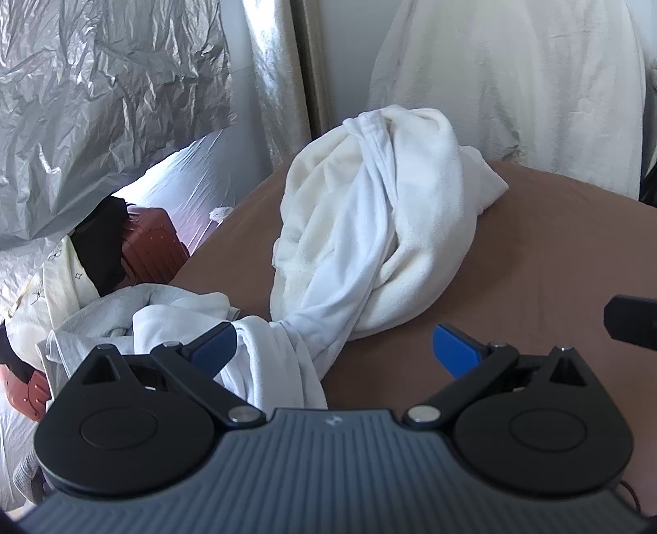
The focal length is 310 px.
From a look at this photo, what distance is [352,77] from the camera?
1023mm

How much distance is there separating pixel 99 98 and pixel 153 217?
0.283m

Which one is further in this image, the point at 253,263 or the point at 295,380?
the point at 253,263

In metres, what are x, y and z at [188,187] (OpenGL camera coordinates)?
(-0.437, 0.233, -0.842)

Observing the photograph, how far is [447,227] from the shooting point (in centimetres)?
25.6

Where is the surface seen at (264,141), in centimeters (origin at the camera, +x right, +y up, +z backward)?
(-26.1, 47.0, -109.2)

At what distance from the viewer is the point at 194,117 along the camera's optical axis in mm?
736

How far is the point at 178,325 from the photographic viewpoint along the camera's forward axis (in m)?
0.239

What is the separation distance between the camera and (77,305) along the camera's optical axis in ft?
0.930

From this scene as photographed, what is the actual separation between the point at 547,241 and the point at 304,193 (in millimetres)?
379

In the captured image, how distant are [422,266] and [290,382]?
0.147 meters

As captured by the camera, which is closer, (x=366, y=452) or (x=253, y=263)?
(x=366, y=452)

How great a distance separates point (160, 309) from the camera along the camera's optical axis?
24.1cm

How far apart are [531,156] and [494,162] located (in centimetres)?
19.4

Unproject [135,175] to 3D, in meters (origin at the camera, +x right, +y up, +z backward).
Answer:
(-0.423, 0.191, -0.540)

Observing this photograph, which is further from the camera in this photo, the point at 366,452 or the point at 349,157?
the point at 349,157

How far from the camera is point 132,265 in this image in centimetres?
40.6

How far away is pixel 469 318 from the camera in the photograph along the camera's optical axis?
32.8 cm

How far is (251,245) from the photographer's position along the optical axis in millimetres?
436

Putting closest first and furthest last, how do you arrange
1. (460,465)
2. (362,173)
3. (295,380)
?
(460,465), (295,380), (362,173)

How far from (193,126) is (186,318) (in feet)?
2.362

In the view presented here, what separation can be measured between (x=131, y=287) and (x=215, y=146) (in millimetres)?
679

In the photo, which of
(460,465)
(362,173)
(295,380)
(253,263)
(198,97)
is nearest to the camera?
(460,465)
